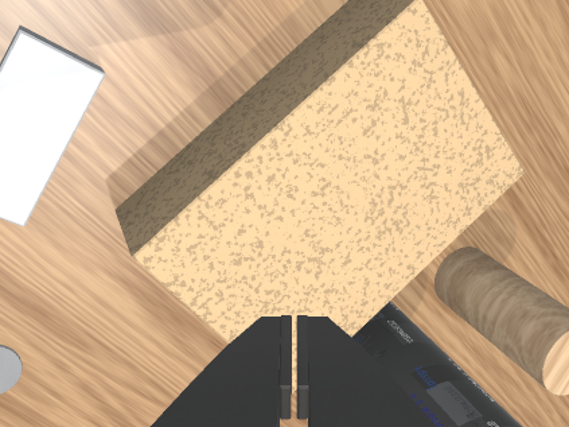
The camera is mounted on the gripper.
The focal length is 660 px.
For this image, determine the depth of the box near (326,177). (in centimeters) 25.5 centimeters
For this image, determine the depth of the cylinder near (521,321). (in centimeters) 30.0 centimeters
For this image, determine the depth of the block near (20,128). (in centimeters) 24.1 centimeters
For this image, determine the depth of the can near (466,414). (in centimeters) 25.2 centimeters
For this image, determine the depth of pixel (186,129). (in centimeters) 28.1 centimeters
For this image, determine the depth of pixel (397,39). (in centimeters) 24.5 centimeters
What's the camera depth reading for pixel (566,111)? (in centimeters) 35.1 centimeters
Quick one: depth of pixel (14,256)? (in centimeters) 27.5 centimeters
